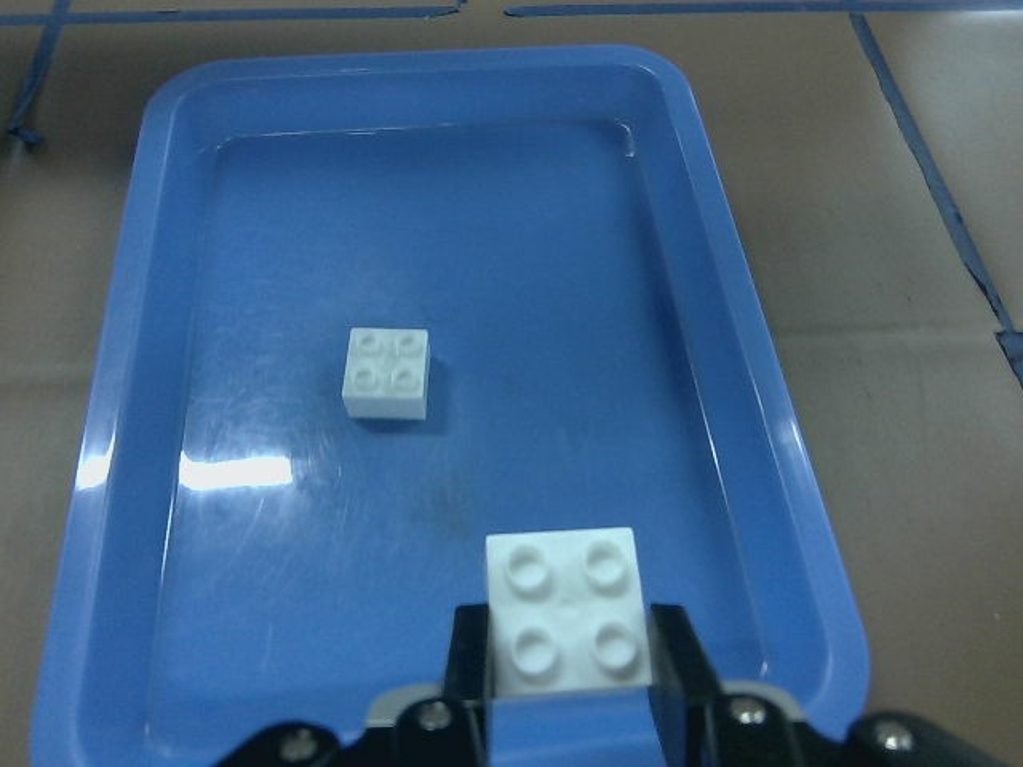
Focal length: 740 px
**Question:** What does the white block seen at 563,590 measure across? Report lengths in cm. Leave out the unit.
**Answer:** 3.1

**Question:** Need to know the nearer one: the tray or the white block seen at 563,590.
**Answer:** white block

